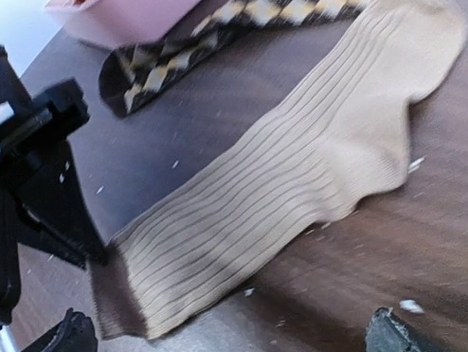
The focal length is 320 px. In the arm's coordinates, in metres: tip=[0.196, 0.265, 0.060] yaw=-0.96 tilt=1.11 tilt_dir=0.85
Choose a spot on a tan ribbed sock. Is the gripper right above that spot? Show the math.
Tan ribbed sock: pixel (330, 147)
Going straight down, the gripper lands at: (278, 342)
Offset right in the picture ≈ 0.040 m
Offset up in the picture ≈ 0.093 m
Picture right, in the arm's axes = (cos(yaw), sin(yaw)) = (cos(-0.96), sin(-0.96)) = (0.574, -0.819)
Picture up, in the arm's axes = (-sin(yaw), cos(yaw)) = (0.819, 0.574)
Move = offset right × picture right + offset up × picture up = 0.040 × (0.574, -0.819) + 0.093 × (0.819, 0.574) = (0.099, 0.021) m
Target = tip + move = (0.196, 0.265) + (0.099, 0.021) = (0.295, 0.286) m
Length of the move = √(0.099² + 0.021²) = 0.101 m
Lined up (within 0.02 m)? 0.101 ≥ 0.02, so no
